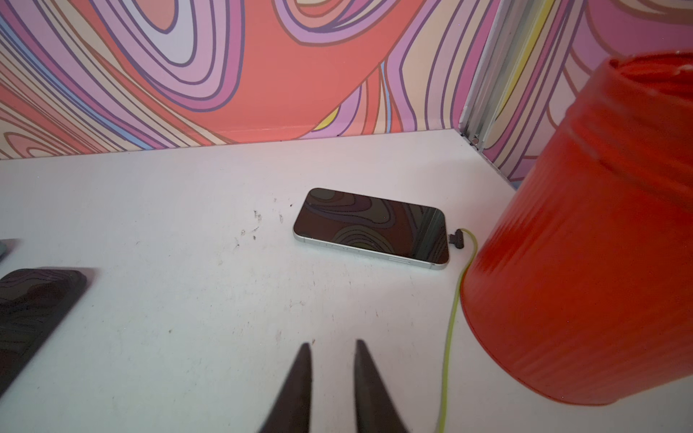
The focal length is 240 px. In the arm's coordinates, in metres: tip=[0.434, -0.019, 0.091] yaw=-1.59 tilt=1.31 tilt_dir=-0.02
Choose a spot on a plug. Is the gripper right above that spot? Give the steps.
Plug: at (457, 239)
Spot straight below the gripper: (334, 408)
Error right in the picture ~ 0.117 m
Error up in the picture ~ 0.124 m
Picture right, in the arm's axes = (cos(yaw), sin(yaw)) = (cos(-1.59), sin(-1.59)) = (-0.019, -1.000)
Picture up, in the arm's axes = (-sin(yaw), cos(yaw)) = (1.000, -0.019)
Move = error right * picture right + error up * picture up = 0.117 * (-0.019, -1.000) + 0.124 * (1.000, -0.019) = (0.122, -0.119) m
Target = tip + move = (0.434, -0.019) + (0.122, -0.119) = (0.556, -0.138) m
Distance to move = sqrt(0.122**2 + (-0.119)**2) = 0.170 m
Lined up (within 0.02 m)? 0.170 >= 0.02, so no
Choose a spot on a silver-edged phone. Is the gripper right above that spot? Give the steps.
Silver-edged phone: at (370, 228)
Spot straight below the gripper: (334, 408)
Error right in the picture ~ 0.034 m
Error up in the picture ~ 0.136 m
Picture right, in the arm's axes = (cos(yaw), sin(yaw)) = (cos(-1.59), sin(-1.59)) = (-0.019, -1.000)
Picture up, in the arm's axes = (-sin(yaw), cos(yaw)) = (1.000, -0.019)
Move = error right * picture right + error up * picture up = 0.034 * (-0.019, -1.000) + 0.136 * (1.000, -0.019) = (0.135, -0.037) m
Target = tip + move = (0.434, -0.019) + (0.135, -0.037) = (0.569, -0.056) m
Distance to move = sqrt(0.135**2 + (-0.037)**2) = 0.140 m
Lined up (within 0.02 m)? 0.140 >= 0.02, so no
